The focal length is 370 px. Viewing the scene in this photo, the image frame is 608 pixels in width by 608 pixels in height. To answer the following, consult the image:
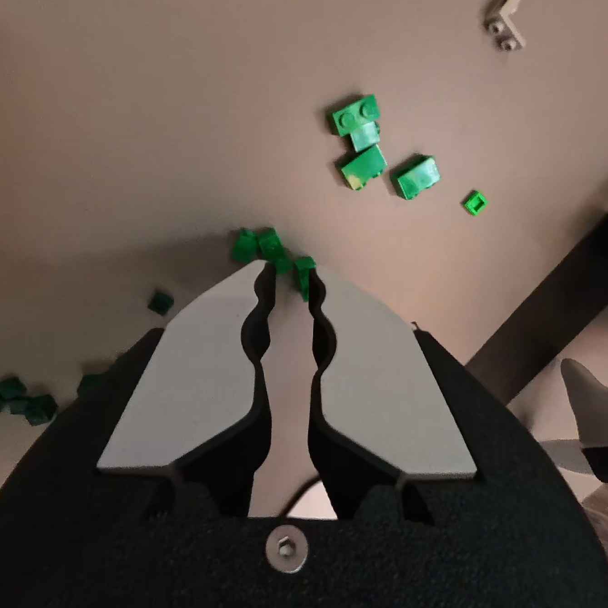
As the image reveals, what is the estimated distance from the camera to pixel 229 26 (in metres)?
0.12

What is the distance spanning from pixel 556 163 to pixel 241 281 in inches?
5.87

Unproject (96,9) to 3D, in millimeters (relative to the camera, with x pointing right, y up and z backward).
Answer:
(-63, 90, -107)

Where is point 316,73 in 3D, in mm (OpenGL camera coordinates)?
(4, 82, -128)

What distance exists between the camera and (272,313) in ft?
0.55

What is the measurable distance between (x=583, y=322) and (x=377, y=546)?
215 mm

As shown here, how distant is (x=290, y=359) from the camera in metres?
0.18

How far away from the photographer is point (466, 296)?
18.5 cm

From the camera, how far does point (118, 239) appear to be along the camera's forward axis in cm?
13.8

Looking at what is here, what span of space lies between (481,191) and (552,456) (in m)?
0.16

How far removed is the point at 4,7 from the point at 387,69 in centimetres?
12.2

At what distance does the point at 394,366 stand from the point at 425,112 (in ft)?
0.35

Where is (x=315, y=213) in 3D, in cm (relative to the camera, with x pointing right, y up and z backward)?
(0.5, 3.8, -15.0)

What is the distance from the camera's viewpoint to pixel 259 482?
8.43 inches

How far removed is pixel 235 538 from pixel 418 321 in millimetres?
153

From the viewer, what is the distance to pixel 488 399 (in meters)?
0.08

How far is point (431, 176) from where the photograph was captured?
0.478 ft

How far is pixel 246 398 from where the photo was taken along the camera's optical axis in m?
0.07
